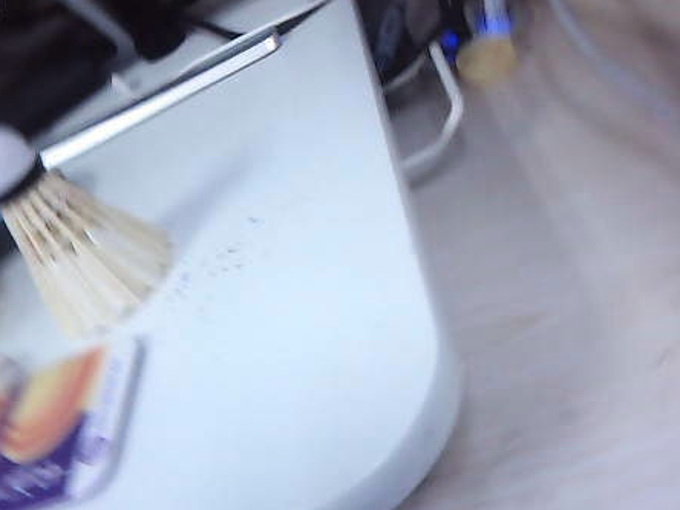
Q1. Who's closer to the camera, the point at (x=213, y=480) or the point at (x=539, y=304)?
Options: the point at (x=213, y=480) | the point at (x=539, y=304)
A1. the point at (x=213, y=480)

Q2. the depth at the point at (x=305, y=299)?
Options: 6.0 centimeters | 12.0 centimeters | 24.0 centimeters
A2. 24.0 centimeters

Q3. Which is the far one, the point at (x=314, y=97) or the point at (x=232, y=461)?
Options: the point at (x=232, y=461) | the point at (x=314, y=97)
A3. the point at (x=314, y=97)

Q4. distance from camera to the point at (x=412, y=509)?
Options: 12.5 centimeters | 23.0 centimeters
A4. 23.0 centimeters

Q5. Tell me if the point at (x=248, y=91) is beyond 20 centimeters from the camera.
Options: No | Yes
A5. Yes

Q6. distance from the point at (x=305, y=299) to the point at (x=314, y=97)?
Options: 31.9 centimeters | 14.7 centimeters
A6. 14.7 centimeters

